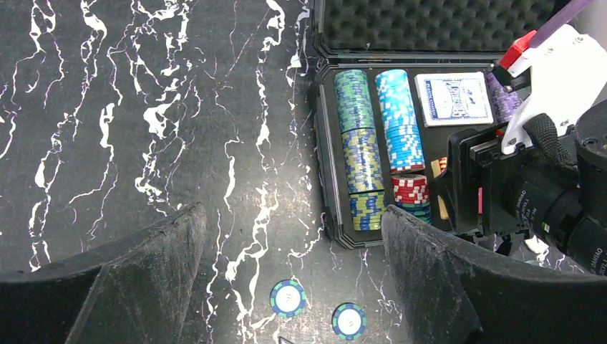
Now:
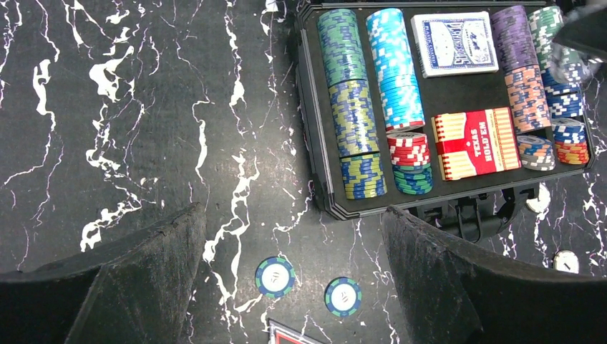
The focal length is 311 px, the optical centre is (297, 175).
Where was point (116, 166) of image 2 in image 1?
[158, 192]
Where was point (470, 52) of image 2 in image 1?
[467, 106]
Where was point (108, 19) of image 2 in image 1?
[162, 72]
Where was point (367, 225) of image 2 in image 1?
[373, 256]
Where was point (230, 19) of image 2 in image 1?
[260, 73]
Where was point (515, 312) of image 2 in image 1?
on the gripper
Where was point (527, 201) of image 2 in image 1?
[526, 242]
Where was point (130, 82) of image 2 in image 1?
[175, 123]
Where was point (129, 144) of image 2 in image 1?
[170, 174]
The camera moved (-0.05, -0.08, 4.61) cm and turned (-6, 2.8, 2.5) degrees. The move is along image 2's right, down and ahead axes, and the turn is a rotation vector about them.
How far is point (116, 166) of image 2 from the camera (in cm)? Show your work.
In image 1: (158, 192)
Lens distortion: small
With the camera's turn undone = (158, 192) rotated by (6, -2.8, -2.5) degrees = (140, 166)
Parallax in x = 140 - 116 = 24 px
Pixels from centre = 140 - 297 = -157 px
Depth = (focal length · move right - pixels from centre · move ahead) / parallax = (311 · (-0.05) - (-157) · 4.61) / 24 = (-15.55 - (-723.77)) / 24 = 708.22 / 24 = 29.5 cm
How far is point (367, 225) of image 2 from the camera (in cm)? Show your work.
In image 1: (373, 256)
Lens distortion: small
With the camera's turn undone = (373, 256) rotated by (6, -2.8, -2.5) degrees = (358, 218)
Parallax in x = 358 - 367 = -9 px, too small to triangulate
Estimated depth ≈ 34.0 cm
